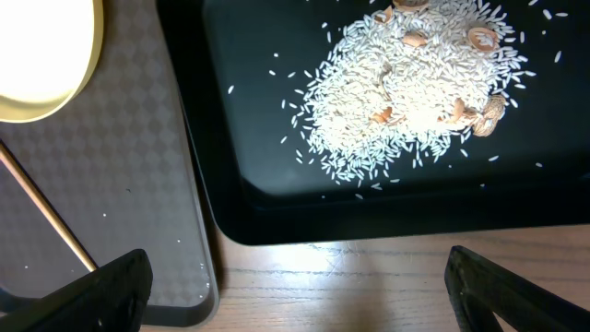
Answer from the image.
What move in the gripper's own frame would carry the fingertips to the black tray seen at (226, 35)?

Left 4.8 centimeters; up 6.7 centimeters; forward 15.8 centimeters

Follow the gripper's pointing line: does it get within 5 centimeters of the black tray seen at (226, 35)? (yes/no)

No

